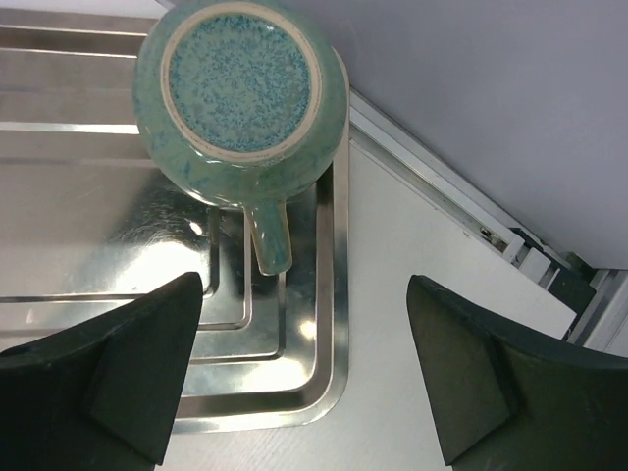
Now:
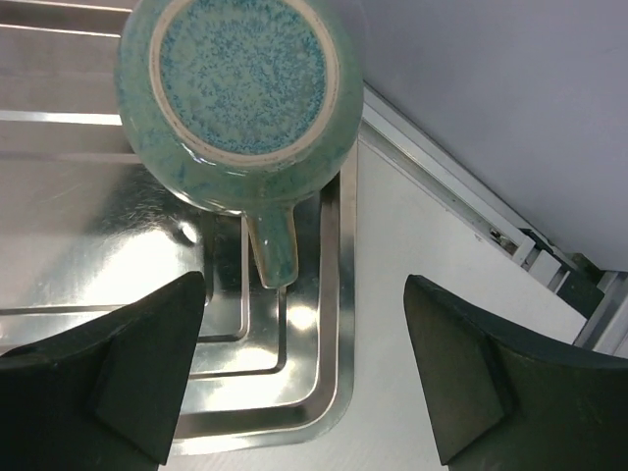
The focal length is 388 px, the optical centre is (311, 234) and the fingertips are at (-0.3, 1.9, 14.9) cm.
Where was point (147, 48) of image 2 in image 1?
[159, 64]
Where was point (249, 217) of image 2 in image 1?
[247, 209]
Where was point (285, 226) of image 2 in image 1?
[278, 216]
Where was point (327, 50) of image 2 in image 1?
[310, 63]
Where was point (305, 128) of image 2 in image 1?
[293, 129]
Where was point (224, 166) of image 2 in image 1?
[222, 162]
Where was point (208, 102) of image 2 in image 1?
[209, 108]
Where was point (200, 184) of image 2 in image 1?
[203, 179]
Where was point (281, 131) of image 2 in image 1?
[271, 132]
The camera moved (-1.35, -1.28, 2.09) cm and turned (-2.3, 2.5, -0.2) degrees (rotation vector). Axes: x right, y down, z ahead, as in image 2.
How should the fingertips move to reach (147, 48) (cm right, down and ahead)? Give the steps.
Same point in image 1: (159, 64)
Lens distortion: small, but the shift is too small to rely on once the turn is undone
Estimated depth ≈ 13.7 cm
Right of the camera = (x - centre x) · depth / focal length = (147 - 311) · 13.7 / 388 = -5.8 cm
Down from the camera = (y - centre y) · depth / focal length = (48 - 234) · 13.7 / 388 = -6.6 cm
Offset = (right, down, depth) - fingertips = (-5.8, -6.6, 13.7) - (-0.3, 1.9, 14.9) = (-5.5, -8.5, -1.2) cm
Between the fingers? no
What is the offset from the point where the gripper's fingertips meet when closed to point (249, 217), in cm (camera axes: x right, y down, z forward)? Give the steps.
Same point in image 1: (247, 209)
Lens distortion: small
With the camera's turn undone = (247, 209) rotated by (2.3, -2.5, 0.2) degrees = (229, 193)
Disparity in y = 193 - 217 = -24 px
Pixels from centre = 193 - 234 = -41 px
Depth = (focal length · move down - pixels from centre · move ahead) / disparity = (388 · (-1.28) - (-41) · 2.09) / (-24) = (-496.64 - (-85.69)) / (-24) = -410.95 / (-24) = 17.1 cm
Right of the camera = (x - centre x) · depth / focal length = (249 - 311) · 17.1 / 388 = -2.7 cm
Down from the camera = (y - centre y) · depth / focal length = (217 - 234) · 17.1 / 388 = -0.7 cm
Offset = (right, down, depth) - fingertips = (-2.7, -0.7, 17.1) - (-0.3, 1.9, 14.9) = (-2.4, -2.6, 2.2) cm
Between the fingers? no
